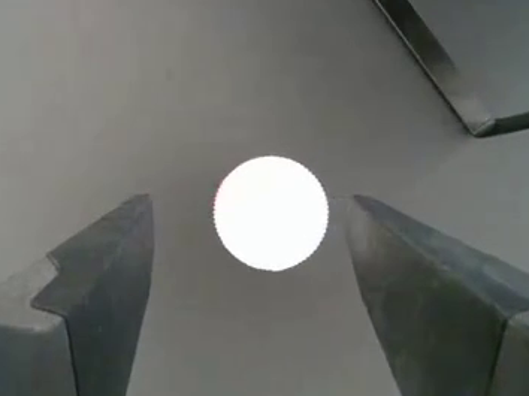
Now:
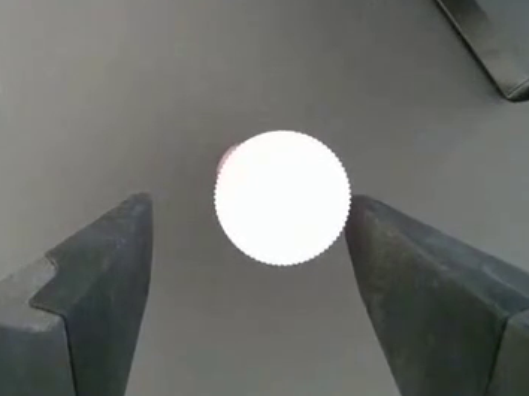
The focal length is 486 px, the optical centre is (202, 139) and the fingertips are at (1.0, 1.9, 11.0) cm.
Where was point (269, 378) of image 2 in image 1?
[268, 379]
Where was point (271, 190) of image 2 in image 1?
[262, 201]
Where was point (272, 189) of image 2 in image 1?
[263, 200]
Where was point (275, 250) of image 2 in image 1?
[268, 256]
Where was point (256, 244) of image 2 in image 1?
[251, 252]
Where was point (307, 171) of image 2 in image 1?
[292, 191]
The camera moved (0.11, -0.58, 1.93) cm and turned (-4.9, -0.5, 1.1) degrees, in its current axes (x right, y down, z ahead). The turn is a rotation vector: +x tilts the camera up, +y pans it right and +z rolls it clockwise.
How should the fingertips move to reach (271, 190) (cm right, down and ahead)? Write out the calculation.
In image 1: (262, 201)
Lens distortion: small
Without the rotation = (262, 201) rotated by (4.9, 0.5, -1.1) degrees = (267, 158)
Parallax in y = 158 − 190 = -32 px
Pixels from centre = 158 − 139 = 19 px
Depth = (focal length × move down − pixels from centre × move ahead) / parallax = (486 × (-0.58) − 19 × 1.93) / (-32) = (-281.88 − 36.67) / (-32) = -318.55 / (-32) = 10.0 cm
Right of the camera = (x − centre x) × depth / focal length = (271 − 202) × 10.0 / 486 = 1.4 cm
Down from the camera = (y − centre y) × depth / focal length = (190 − 139) × 10.0 / 486 = 1.0 cm
Offset = (right, down, depth) − fingertips = (1.4, 1.0, 10.0) − (1.0, 1.9, 11.0) = (0.4, -0.9, -1.0) cm
Between the fingers? maybe
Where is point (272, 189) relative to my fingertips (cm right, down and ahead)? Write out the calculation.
In image 1: (263, 200)
Lens distortion: small
Without the rotation = (263, 200) rotated by (4.9, 0.5, -1.1) degrees = (268, 157)
Parallax in y = 157 − 189 = -32 px
Pixels from centre = 157 − 139 = 18 px
Depth = (focal length × move down − pixels from centre × move ahead) / parallax = (486 × (-0.58) − 18 × 1.93) / (-32) = (-281.88 − 34.74) / (-32) = -316.62 / (-32) = 9.9 cm
Right of the camera = (x − centre x) × depth / focal length = (272 − 202) × 9.9 / 486 = 1.4 cm
Down from the camera = (y − centre y) × depth / focal length = (189 − 139) × 9.9 / 486 = 1.0 cm
Offset = (right, down, depth) − fingertips = (1.4, 1.0, 9.9) − (1.0, 1.9, 11.0) = (0.4, -0.9, -1.1) cm
Between the fingers? maybe
